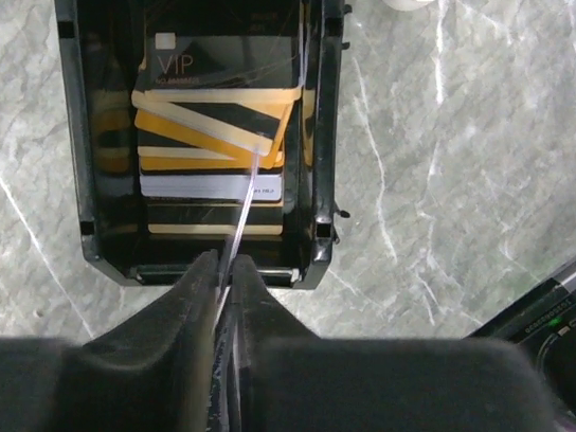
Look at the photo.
3D dist pixel 105,148 to pixel 139,228 (m):
0.07
depth reading for pixel 515,330 (m):
0.33
pixel 149,164 depth (m):
0.27
camera depth of pixel 504,223 (m):
0.31
pixel 405,204 camera depth (m):
0.30
closest to lens, pixel 139,228 or pixel 105,148:
pixel 105,148
